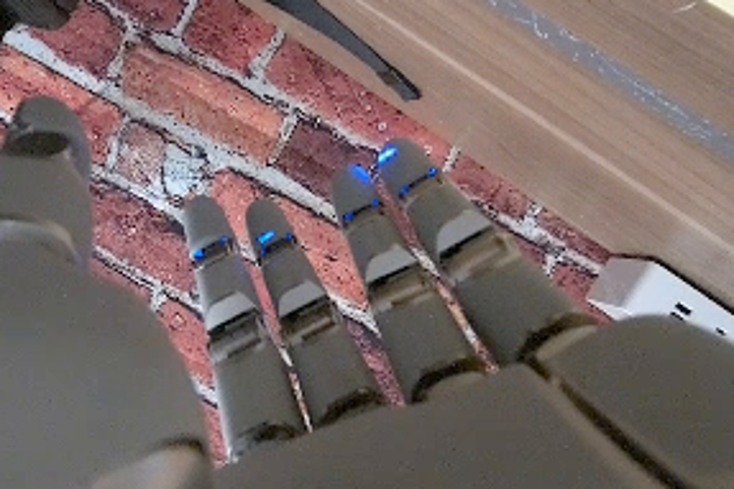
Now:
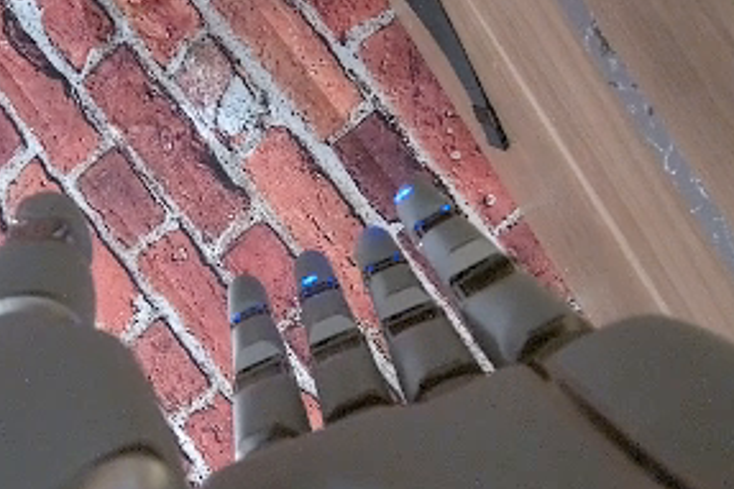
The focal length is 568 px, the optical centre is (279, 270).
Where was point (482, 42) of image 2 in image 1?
[361, 15]
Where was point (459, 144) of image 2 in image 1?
[381, 115]
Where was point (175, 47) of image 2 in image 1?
[106, 143]
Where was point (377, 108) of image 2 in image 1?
[300, 117]
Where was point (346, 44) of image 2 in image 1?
[253, 76]
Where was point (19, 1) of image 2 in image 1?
out of view
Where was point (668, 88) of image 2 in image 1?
out of view
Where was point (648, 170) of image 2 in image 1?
[529, 46]
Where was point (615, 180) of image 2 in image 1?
[510, 70]
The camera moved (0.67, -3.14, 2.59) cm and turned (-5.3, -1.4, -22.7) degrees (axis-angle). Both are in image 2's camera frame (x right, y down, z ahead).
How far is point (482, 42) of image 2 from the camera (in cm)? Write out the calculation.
In image 1: (361, 15)
Lens distortion: small, but non-square pixels can throw off triangulation
Estimated depth: about 34.9 cm
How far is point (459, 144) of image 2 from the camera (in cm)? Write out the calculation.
In image 1: (381, 115)
Lens distortion: small, but non-square pixels can throw off triangulation
Estimated depth: about 50.6 cm
